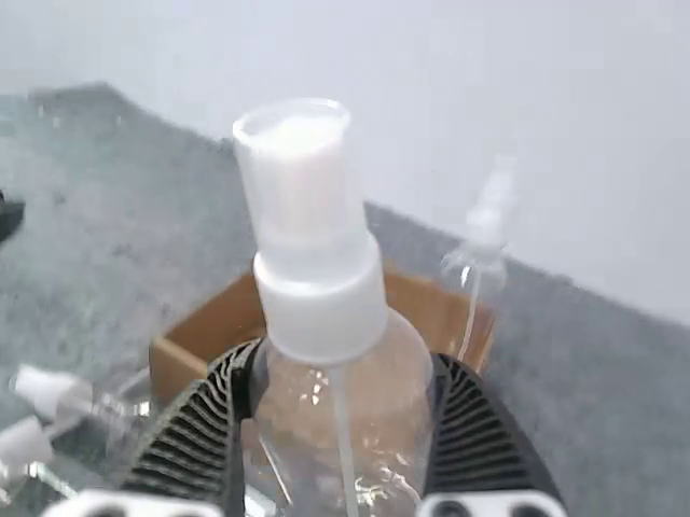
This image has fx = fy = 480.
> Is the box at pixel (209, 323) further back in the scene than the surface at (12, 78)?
no
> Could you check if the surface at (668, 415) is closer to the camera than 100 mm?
no
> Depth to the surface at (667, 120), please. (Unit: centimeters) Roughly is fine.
39 cm
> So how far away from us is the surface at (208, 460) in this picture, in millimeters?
87 mm
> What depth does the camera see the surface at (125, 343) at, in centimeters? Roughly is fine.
32 cm
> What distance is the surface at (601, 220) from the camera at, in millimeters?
440 mm
